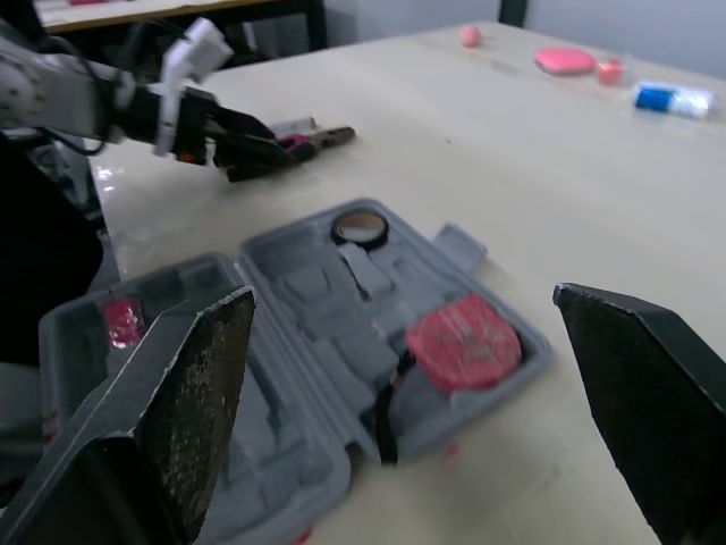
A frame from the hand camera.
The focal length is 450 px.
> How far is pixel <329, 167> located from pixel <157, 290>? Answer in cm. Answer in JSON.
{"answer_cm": 21.1}
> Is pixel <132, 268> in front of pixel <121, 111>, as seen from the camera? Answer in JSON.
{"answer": true}
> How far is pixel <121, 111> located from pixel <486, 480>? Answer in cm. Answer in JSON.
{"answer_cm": 40.0}
